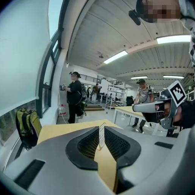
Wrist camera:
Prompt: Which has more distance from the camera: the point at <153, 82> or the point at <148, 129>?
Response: the point at <153, 82>

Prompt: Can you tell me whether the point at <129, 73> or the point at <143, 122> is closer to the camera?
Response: the point at <143, 122>

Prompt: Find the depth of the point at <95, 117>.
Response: 7.7 feet

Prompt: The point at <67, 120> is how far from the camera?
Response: 5.7 feet

